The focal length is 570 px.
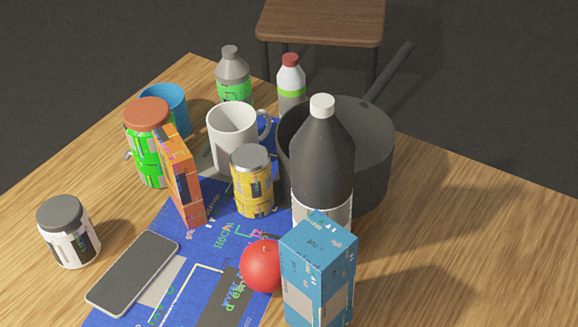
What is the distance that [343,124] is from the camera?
3.472 ft

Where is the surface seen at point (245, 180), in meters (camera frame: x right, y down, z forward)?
(-0.070, 0.028, 0.902)

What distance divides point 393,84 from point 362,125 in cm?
148.3

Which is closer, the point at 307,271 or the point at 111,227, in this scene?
the point at 307,271

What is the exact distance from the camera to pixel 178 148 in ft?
2.858

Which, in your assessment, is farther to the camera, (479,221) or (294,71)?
(294,71)

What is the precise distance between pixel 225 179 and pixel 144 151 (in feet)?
0.525

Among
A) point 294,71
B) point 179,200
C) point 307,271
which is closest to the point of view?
point 307,271

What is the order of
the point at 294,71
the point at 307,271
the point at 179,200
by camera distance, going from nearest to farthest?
the point at 307,271, the point at 179,200, the point at 294,71

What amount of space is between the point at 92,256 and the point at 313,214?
405 millimetres

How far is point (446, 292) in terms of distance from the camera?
85.8cm

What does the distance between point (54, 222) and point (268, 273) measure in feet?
1.073

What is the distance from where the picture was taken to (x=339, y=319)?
0.791 m

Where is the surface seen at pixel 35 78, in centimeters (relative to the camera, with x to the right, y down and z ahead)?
(-115.9, -38.7, 259.7)

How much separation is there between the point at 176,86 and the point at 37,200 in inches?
12.99

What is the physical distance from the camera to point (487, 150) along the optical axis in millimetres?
2159

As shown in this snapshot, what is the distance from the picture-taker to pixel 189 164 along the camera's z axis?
2.833 ft

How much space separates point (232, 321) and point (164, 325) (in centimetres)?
10.0

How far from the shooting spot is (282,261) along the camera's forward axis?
2.364ft

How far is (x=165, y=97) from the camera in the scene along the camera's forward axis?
113.5 cm

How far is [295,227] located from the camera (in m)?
0.708

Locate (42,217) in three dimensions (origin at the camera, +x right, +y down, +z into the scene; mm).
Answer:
(-369, 81, 851)

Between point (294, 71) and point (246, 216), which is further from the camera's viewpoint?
point (294, 71)
